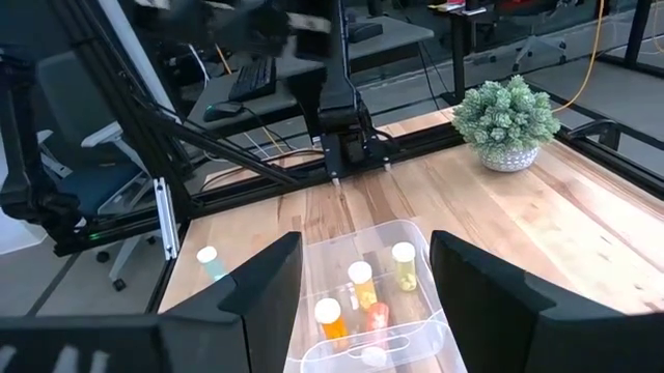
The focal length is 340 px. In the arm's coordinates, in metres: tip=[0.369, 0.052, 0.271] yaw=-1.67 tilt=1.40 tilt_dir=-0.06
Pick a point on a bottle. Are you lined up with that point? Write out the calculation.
Bottle: pixel (402, 249)
Where the gripper would land if lowered vertically: below the picture
Offset right in the picture ≈ 0.016 m
Offset up in the picture ≈ 0.218 m
Picture right, in the arm's axes = (cos(yaw), sin(yaw)) = (cos(-1.67), sin(-1.67)) = (-0.099, -0.995)
Picture up, in the arm's axes = (-sin(yaw), cos(yaw)) = (0.995, -0.099)
Move = offset right * picture right + offset up * picture up = 0.016 * (-0.099, -0.995) + 0.218 * (0.995, -0.099) = (0.215, -0.038) m
Goal = tip + move = (0.369, 0.052) + (0.215, -0.038) = (0.584, 0.014) m
Length of the move = sqrt(0.215^2 + (-0.038)^2) = 0.218 m
Lined up (within 0.02 m)? 0.218 >= 0.02, so no
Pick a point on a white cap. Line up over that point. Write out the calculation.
White cap: pixel (360, 274)
Where the gripper would land if lowered vertically: below the picture
Offset right in the picture ≈ -0.036 m
Offset up in the picture ≈ 0.190 m
Picture right, in the arm's axes = (cos(yaw), sin(yaw)) = (cos(-1.67), sin(-1.67)) = (-0.099, -0.995)
Picture up, in the arm's axes = (-sin(yaw), cos(yaw)) = (0.995, -0.099)
Move = offset right * picture right + offset up * picture up = -0.036 * (-0.099, -0.995) + 0.190 * (0.995, -0.099) = (0.193, 0.017) m
Goal = tip + move = (0.369, 0.052) + (0.193, 0.017) = (0.562, 0.069) m
Length of the move = sqrt(0.193^2 + 0.017^2) = 0.194 m
Lined up before moving (within 0.02 m)? 0.194 >= 0.02, so no
